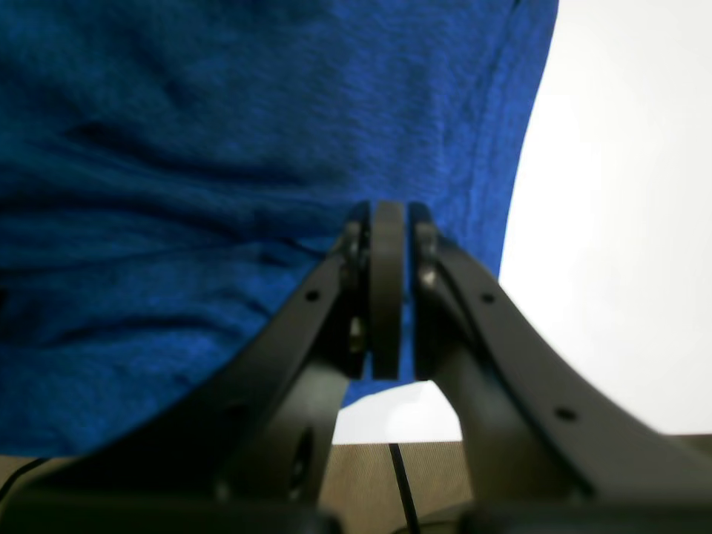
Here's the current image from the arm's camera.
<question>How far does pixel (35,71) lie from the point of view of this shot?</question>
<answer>0.131 metres</answer>
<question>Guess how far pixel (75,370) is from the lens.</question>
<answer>0.159 metres</answer>
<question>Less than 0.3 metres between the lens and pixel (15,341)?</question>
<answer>yes</answer>
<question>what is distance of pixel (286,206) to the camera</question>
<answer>0.150 metres</answer>
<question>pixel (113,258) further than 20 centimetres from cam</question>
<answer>no</answer>
